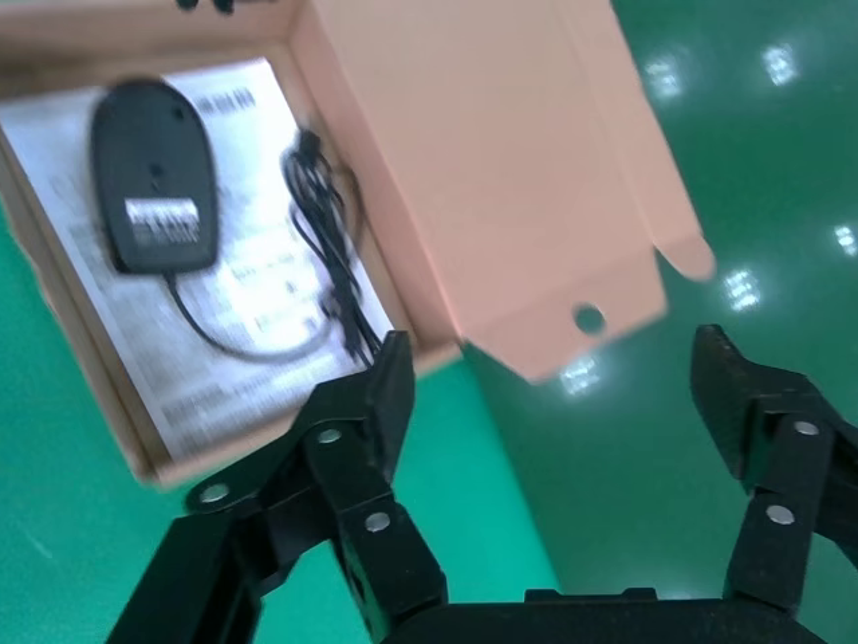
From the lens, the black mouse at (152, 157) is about 32.7 centimeters away.
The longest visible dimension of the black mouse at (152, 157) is 11.2 centimeters.
